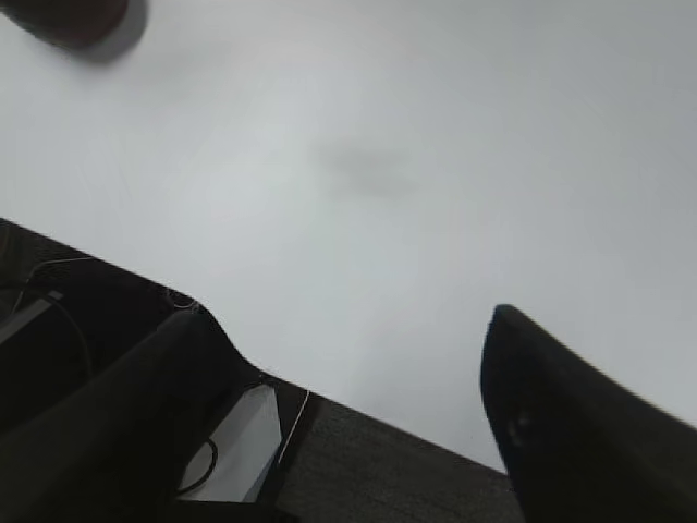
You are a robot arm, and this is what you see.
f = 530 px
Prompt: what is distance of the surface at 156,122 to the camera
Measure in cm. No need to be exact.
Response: About 33 centimeters.

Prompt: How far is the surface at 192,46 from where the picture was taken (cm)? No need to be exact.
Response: About 33 centimeters.

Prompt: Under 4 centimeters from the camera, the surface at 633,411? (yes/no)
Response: No.

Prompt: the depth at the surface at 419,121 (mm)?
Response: About 322 millimeters.

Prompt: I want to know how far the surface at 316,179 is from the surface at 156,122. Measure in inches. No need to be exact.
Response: About 4 inches.

